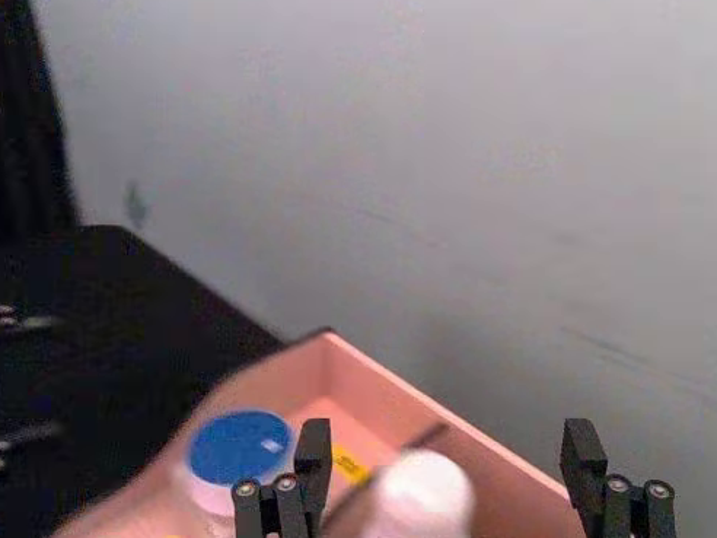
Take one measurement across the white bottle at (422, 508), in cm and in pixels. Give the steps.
Physical span ≈ 3.6 cm
Edges: (373, 508), (472, 508)
Apparent span = 472 - 373 = 99 px
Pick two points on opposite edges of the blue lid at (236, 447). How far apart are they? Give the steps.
Physical span ≈ 4.9 cm
Edges: (189, 459), (291, 435)
Apparent span = √((291 - 189)² + (459 - 435)²) = 105 px
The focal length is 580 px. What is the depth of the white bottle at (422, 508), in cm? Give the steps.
Distance = focal length · physical span / apparent span = 580 · 3.6 / 99 = 21.1 cm
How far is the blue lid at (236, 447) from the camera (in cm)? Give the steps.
Distance = focal length · physical span / apparent span = 580 · 4.9 / 105 = 27.1 cm
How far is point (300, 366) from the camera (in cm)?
37.6
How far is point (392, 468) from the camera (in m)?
0.22
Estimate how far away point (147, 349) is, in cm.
57.4
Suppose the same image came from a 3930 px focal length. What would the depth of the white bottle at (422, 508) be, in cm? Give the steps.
Distance = focal length · physical span / apparent span = 3930 · 3.6 / 99 = 142.9 cm
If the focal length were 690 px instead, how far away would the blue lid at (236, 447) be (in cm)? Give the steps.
Distance = focal length · physical span / apparent span = 690 · 4.9 / 105 = 32.2 cm
